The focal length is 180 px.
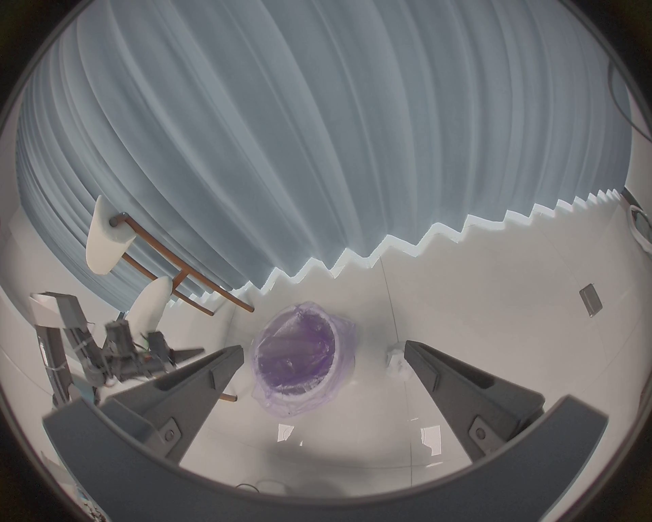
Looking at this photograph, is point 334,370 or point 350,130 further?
point 350,130

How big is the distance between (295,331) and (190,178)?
661 mm

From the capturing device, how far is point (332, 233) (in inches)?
28.00

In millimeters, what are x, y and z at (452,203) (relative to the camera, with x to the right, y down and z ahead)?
(462, -212, 535)

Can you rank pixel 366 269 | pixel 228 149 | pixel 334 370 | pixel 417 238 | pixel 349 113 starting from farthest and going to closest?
pixel 366 269 > pixel 417 238 > pixel 228 149 > pixel 349 113 > pixel 334 370

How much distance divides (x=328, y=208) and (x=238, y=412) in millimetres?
880

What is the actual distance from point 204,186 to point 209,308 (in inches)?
30.47

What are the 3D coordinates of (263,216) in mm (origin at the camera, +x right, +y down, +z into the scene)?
(-235, -170, 631)

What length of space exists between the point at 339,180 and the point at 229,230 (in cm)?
51.3

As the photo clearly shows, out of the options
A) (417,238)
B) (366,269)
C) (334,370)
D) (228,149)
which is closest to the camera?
(334,370)

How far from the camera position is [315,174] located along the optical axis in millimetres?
547

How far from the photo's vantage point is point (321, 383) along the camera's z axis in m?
0.314

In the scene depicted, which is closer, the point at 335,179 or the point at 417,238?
the point at 335,179

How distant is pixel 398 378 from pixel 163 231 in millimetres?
1071

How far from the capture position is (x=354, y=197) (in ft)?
1.731

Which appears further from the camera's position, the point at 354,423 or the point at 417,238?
the point at 417,238

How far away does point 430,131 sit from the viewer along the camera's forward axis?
1.298 ft

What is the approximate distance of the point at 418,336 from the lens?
0.491 metres

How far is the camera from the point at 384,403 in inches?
15.91

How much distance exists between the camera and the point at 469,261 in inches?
21.49

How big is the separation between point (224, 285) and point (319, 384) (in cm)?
81.3

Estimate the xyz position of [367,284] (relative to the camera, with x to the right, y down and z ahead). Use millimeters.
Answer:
(166, 90, 687)

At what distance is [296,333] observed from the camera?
447 mm
